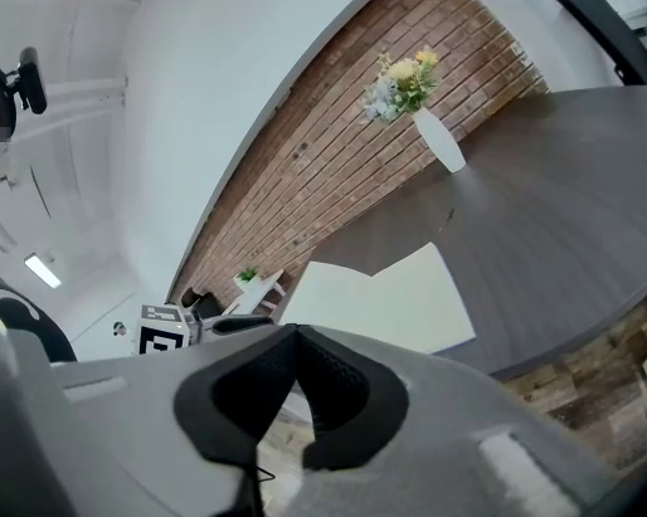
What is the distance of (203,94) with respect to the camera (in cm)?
64.6

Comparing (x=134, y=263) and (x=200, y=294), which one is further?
(x=134, y=263)

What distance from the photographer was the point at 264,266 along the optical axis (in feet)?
4.584

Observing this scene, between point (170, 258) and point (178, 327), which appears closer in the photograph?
point (178, 327)

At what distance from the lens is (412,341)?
0.758 feet

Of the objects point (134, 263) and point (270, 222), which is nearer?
point (270, 222)

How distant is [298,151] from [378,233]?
0.582 m

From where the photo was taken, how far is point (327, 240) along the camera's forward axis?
989 millimetres

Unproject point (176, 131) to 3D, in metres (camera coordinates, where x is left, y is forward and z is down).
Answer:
(0.894, 0.811, -0.781)

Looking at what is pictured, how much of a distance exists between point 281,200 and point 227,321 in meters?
0.877

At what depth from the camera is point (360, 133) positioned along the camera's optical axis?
716 millimetres

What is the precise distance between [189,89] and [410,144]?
1171 mm

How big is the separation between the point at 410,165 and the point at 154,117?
5.348ft

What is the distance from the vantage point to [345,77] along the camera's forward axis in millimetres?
590

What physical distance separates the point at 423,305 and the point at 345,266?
0.334 m

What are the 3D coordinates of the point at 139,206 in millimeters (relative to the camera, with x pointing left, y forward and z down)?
(1965, 1433, -513)

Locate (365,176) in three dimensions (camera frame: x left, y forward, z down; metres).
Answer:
(-0.199, 0.818, -0.367)

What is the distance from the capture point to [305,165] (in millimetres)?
871

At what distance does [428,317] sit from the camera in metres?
0.241

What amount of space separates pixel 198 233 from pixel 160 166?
62.3 cm

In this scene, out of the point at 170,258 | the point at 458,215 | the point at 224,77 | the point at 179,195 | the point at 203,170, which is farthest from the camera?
the point at 170,258

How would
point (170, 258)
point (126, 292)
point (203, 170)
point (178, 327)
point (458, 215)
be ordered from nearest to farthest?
1. point (178, 327)
2. point (458, 215)
3. point (203, 170)
4. point (170, 258)
5. point (126, 292)

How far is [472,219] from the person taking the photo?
12.11 inches
